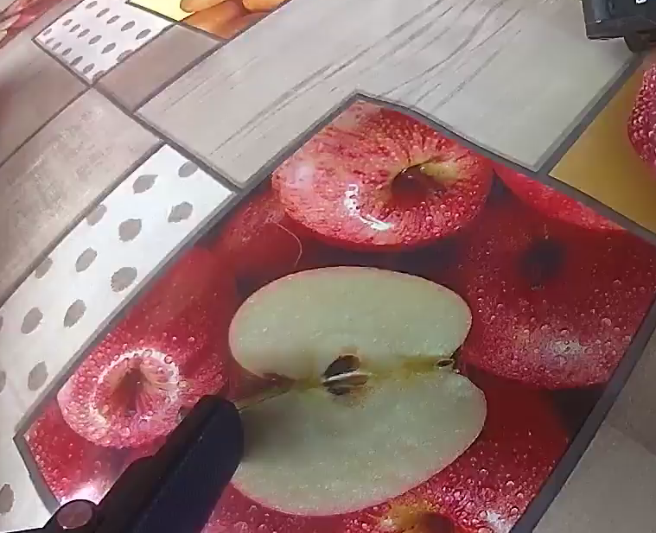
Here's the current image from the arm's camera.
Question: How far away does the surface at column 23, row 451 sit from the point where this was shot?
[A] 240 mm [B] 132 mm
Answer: [B]

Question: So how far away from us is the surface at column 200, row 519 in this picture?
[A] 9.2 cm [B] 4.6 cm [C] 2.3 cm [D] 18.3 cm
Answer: [A]

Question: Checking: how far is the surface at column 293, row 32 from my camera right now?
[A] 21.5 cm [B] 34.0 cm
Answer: [A]

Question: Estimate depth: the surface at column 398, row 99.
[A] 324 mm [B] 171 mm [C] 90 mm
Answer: [B]

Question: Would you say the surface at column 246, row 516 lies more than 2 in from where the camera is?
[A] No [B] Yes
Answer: [B]

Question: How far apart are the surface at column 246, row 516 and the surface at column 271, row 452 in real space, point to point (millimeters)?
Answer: 16 mm

